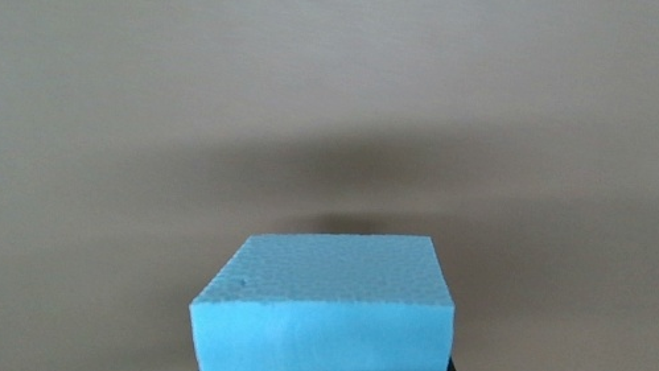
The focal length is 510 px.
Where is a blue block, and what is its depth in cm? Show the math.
Pixel: (322, 333)
Edge pixels: (197, 355), (449, 355)
Span in the image = 449 - 197 = 252 px
Actual span ≈ 5.9 cm
Distance from the camera = focal length × actual span / span in the image = 510 × 5.9 / 252 = 11.9 cm
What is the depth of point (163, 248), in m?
0.247
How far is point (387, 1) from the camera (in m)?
0.225
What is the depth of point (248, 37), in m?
0.227
